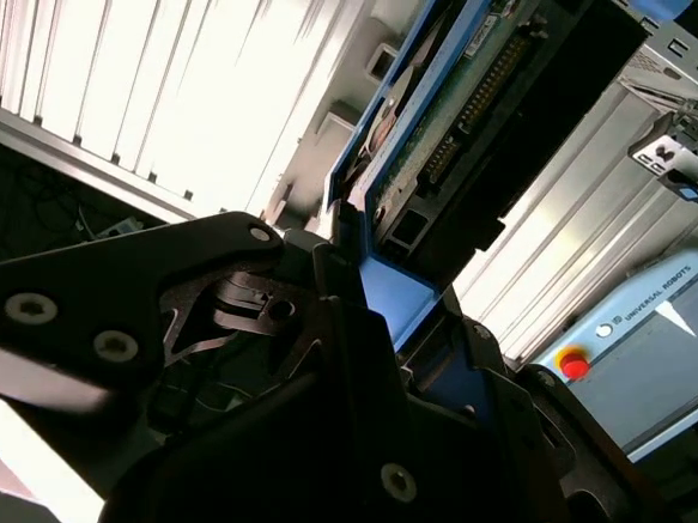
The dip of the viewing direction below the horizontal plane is 62 deg.
